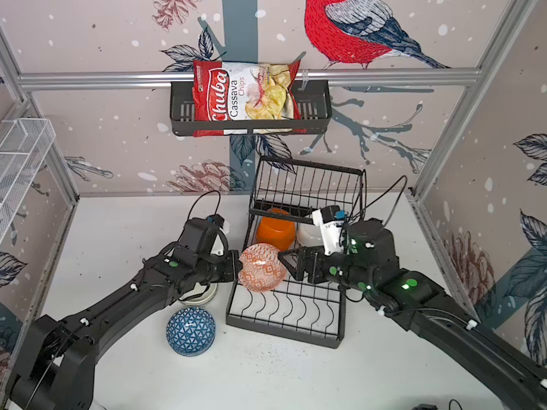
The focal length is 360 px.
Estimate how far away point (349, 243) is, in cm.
60.8
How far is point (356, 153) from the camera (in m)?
1.170
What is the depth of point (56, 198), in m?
1.204
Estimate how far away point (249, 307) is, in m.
0.943
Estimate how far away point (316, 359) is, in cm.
89.0
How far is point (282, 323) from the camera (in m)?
0.911
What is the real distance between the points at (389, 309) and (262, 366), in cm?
41.5
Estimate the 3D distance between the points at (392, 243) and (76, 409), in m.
0.512
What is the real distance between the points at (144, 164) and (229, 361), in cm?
67.3
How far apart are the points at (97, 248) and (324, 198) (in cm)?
67.7
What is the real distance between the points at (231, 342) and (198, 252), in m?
0.338
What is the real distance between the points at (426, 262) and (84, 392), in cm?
98.2
